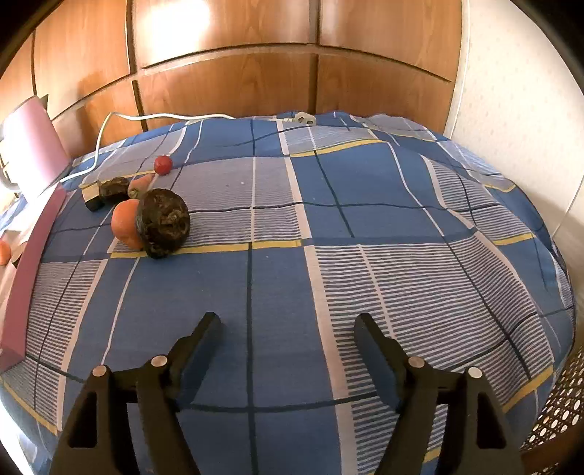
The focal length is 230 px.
Can you tell me which is farther away, pixel (289, 204) or pixel (272, 251)? Format: JSON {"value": "pixel (289, 204)"}
Distance from pixel (383, 304) to pixel (289, 204)? In centimetres, please. Format: JSON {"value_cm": 11.6}
Can you tell how far pixel (130, 254) is from the camera? In centimetres, please. Format: JSON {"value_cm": 15.3}
Calculate the distance from pixel (263, 215) to pixel (272, 251). In centimetres, please. Format: JSON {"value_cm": 4.2}
Determine whether pixel (390, 293) or pixel (263, 215) is closer to the camera. Format: JSON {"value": "pixel (390, 293)"}
How far off is pixel (428, 277) from whoever took this picture? In centimetres, please. Format: JSON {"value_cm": 14.1}
